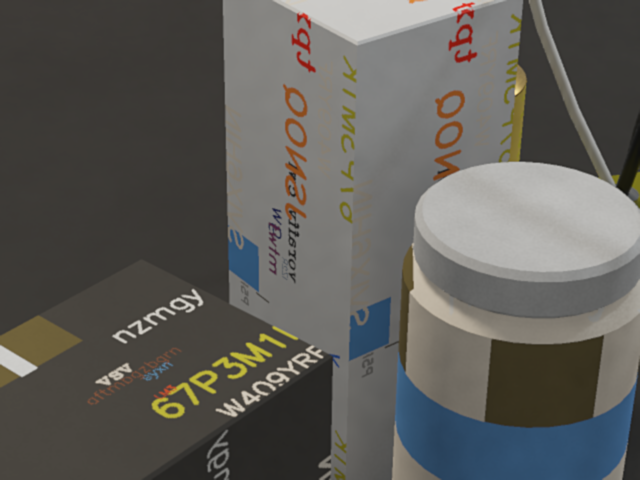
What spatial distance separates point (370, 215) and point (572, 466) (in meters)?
0.101

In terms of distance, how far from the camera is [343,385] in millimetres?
505

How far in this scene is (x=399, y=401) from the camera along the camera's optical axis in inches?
17.92

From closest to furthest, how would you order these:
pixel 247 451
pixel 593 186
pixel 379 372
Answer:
pixel 247 451 < pixel 593 186 < pixel 379 372

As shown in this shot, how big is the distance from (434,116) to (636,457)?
0.588 ft

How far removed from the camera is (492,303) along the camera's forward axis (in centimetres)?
40.8

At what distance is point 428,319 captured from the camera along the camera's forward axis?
0.422 m

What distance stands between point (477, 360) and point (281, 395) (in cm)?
9.3

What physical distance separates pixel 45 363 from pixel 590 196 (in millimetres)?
173

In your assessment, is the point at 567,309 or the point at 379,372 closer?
the point at 567,309

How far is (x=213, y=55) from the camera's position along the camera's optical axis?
2.904ft

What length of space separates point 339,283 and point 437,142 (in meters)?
0.055

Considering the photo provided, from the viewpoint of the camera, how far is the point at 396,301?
1.640ft

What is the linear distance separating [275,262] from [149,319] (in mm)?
159

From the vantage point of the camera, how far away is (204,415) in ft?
1.078

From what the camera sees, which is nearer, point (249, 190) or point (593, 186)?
point (593, 186)

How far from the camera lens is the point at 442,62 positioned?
18.30 inches

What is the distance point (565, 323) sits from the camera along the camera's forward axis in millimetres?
410

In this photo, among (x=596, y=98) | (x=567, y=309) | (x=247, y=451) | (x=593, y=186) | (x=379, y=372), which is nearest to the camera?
(x=247, y=451)

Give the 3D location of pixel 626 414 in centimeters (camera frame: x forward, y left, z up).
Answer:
(44.2, -9.0, -5.1)

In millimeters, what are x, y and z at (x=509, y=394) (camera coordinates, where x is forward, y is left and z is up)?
(418, -52, -43)

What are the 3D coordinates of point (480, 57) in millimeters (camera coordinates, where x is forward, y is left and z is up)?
(474, -50, 57)
